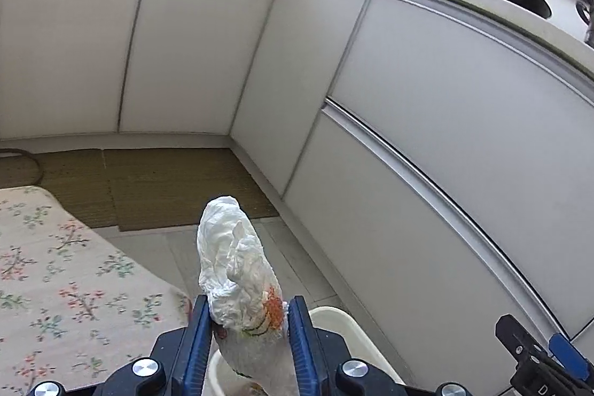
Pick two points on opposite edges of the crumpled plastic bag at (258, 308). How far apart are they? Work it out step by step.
Physical size ≈ 2.7 cm
Edges: (215, 323), (283, 301)
Size in pixels = √((283 − 215)² + (323 − 301)²) = 71 px
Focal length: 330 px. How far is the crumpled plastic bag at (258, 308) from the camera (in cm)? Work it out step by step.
Distance = focal length × physical size / size in pixels = 330 × 2.7 / 71 = 12.5 cm
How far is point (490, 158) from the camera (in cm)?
42.6
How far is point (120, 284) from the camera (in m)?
0.370
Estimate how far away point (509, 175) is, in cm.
39.9
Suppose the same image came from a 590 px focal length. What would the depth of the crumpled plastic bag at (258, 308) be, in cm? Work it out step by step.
Distance = focal length × physical size / size in pixels = 590 × 2.7 / 71 = 22.4 cm
